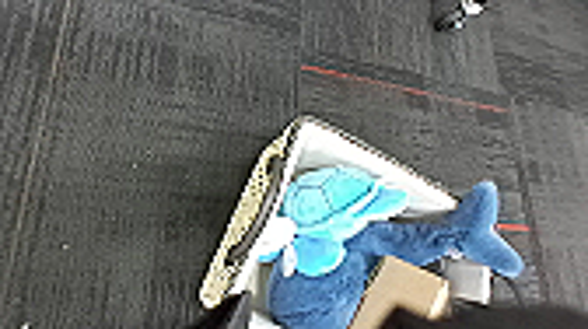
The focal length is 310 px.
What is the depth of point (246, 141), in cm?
58.4
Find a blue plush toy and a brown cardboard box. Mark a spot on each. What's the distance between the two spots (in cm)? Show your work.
Blue plush toy: pixel (334, 201), depth ≈ 42.2 cm
Brown cardboard box: pixel (407, 288), depth ≈ 41.5 cm
Gap in the image plane ≈ 15.1 cm
Depth gap = 42.2 − 41.5 = 0.7 cm
Total distance = √(gap in the image plane² + depth gap²) = √(15.1² + 0.7²) = 15.1 cm
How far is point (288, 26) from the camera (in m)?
0.685
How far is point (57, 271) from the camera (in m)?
0.435
